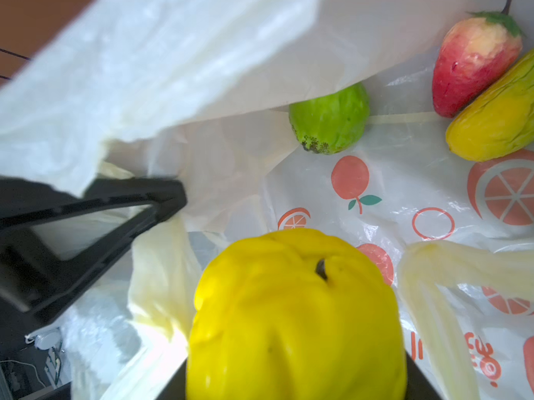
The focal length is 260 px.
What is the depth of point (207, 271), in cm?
7.7
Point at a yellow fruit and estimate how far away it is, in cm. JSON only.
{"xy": [294, 326], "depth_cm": 6.2}
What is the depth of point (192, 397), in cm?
6.2
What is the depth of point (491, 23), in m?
0.183
